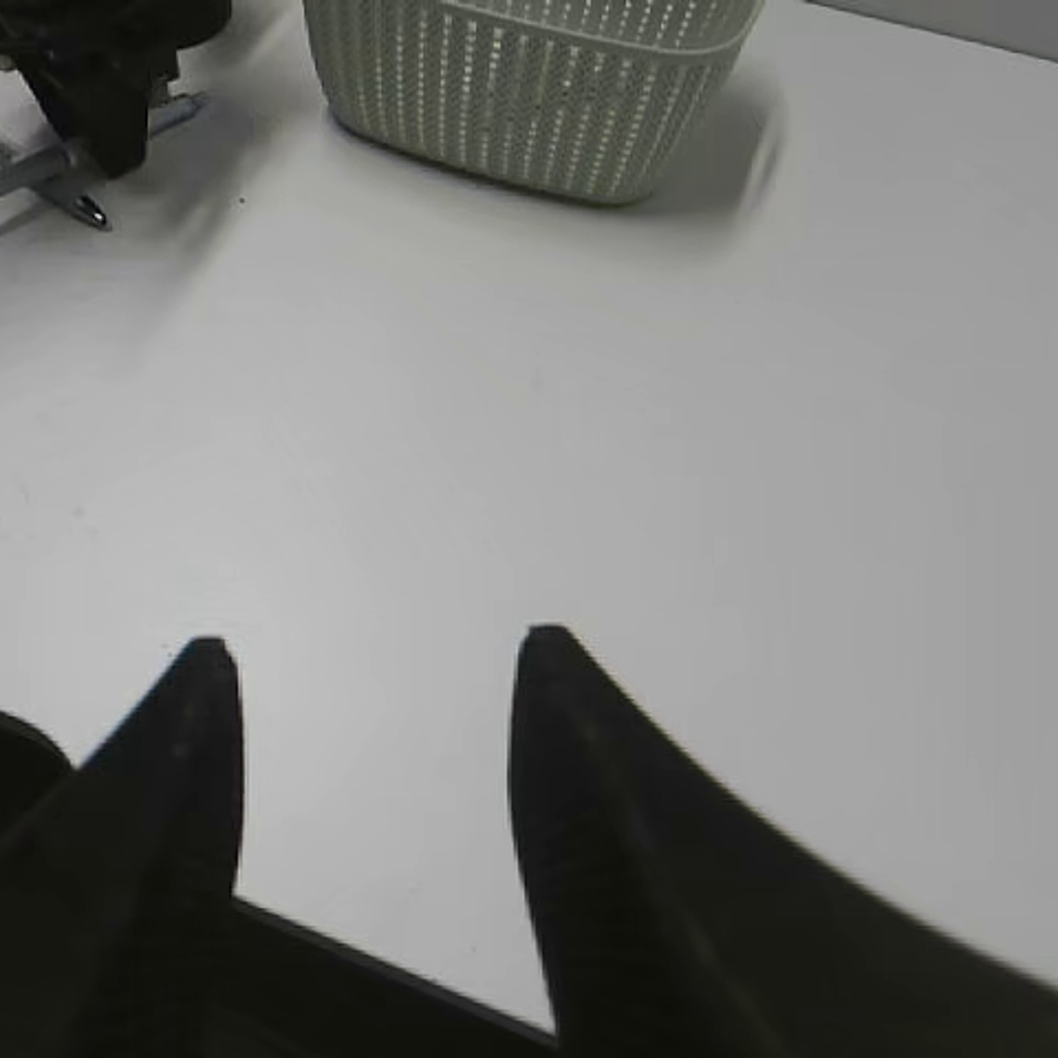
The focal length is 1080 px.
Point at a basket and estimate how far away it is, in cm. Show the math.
Location: (560, 98)
Edge pixels: (329, 102), (708, 102)
Apparent size = 708 - 329 = 379 px
True size ≈ 18.1 cm
Distance = focal length × true size / apparent size = 1080 × 18.1 / 379 = 51.6 cm
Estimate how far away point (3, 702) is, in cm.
36.5
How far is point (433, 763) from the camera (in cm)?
35.6
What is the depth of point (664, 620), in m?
0.389
